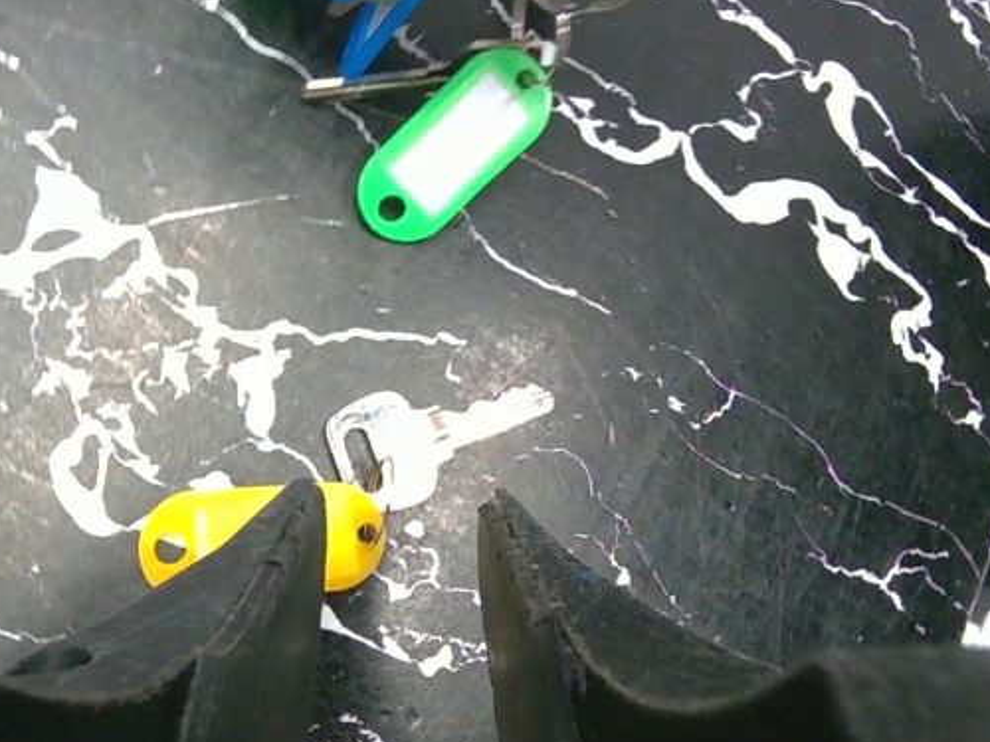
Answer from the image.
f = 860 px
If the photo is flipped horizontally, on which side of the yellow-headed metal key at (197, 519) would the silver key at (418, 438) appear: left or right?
left
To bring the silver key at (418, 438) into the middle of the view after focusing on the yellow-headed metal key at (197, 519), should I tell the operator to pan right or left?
right
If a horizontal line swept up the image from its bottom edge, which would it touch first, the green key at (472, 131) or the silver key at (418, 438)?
the silver key
